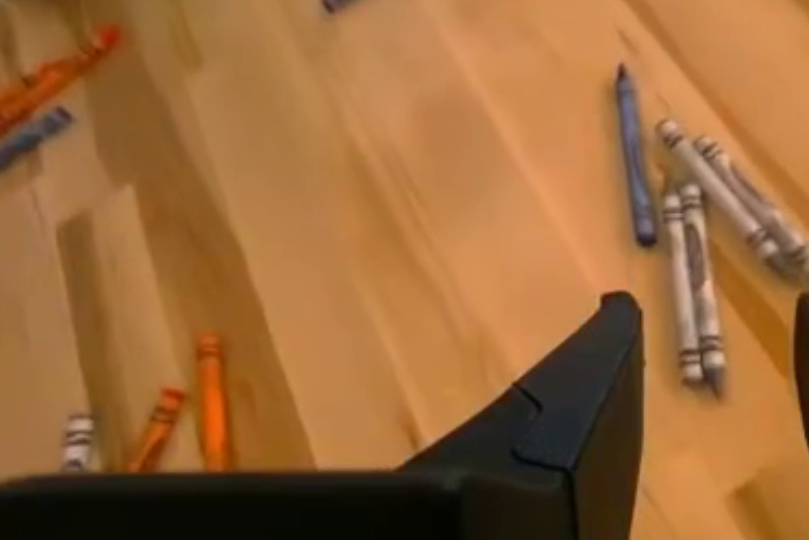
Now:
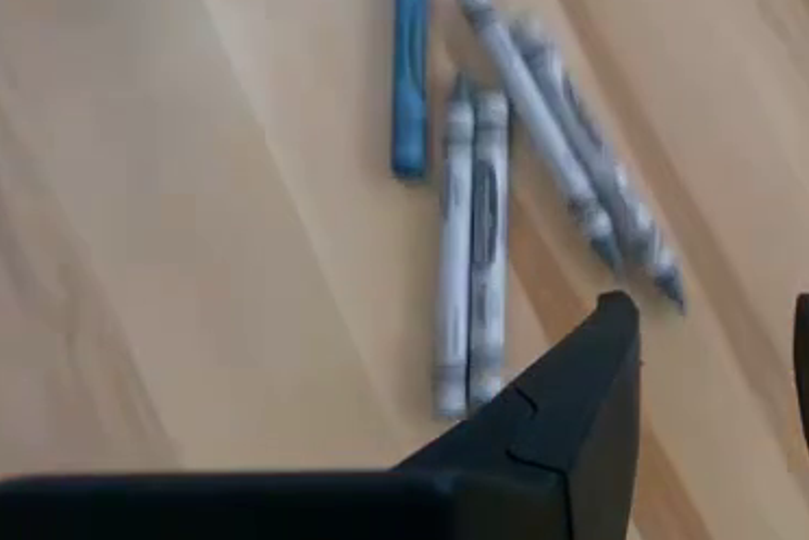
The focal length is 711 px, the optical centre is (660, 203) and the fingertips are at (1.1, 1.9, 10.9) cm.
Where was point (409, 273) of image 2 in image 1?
[655, 299]
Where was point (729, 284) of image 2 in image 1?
out of view
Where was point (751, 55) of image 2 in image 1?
out of view
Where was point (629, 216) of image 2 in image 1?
[788, 240]
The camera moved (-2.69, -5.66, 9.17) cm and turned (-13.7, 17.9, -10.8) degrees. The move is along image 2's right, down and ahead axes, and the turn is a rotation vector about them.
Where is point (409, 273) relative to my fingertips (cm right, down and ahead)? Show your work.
In image 1: (655, 299)
Lens distortion: small
Corrected for the turn = (655, 299) rotated by (13.7, -17.9, 10.8) degrees = (423, 104)
Parallax in y = 104 - 273 = -169 px
Pixels from centre = 104 - 203 = -99 px
Depth = (focal length * move down - pixels from centre * move ahead) / parallax = (711 * (-5.66) - (-99) * 9.17) / (-169) = (-4024.26 - (-907.83)) / (-169) = -3116.43 / (-169) = 18.4 cm
Right of the camera = (x - centre x) * depth / focal length = (409 - 660) * 18.4 / 711 = -6.5 cm
Down from the camera = (y - centre y) * depth / focal length = (273 - 203) * 18.4 / 711 = 1.8 cm
Offset = (right, down, depth) - fingertips = (-6.5, 1.8, 18.4) - (1.1, 1.9, 10.9) = (-7.6, -0.1, 7.5) cm
Would the fingertips close on that exact spot? no
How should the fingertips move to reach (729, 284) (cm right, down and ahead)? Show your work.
In image 1: out of view, so can't triangulate
Depth by eye ~ 20.0 cm
Right of the camera = (x - centre x) * depth / focal length = (729 - 660) * 20.0 / 711 = 1.9 cm
Down from the camera = (y - centre y) * depth / focal length = (284 - 203) * 20.0 / 711 = 2.3 cm
Offset = (right, down, depth) - fingertips = (1.9, 2.3, 20.0) - (1.1, 1.9, 10.9) = (0.8, 0.4, 9.1) cm
Would the fingertips close on that exact spot? no
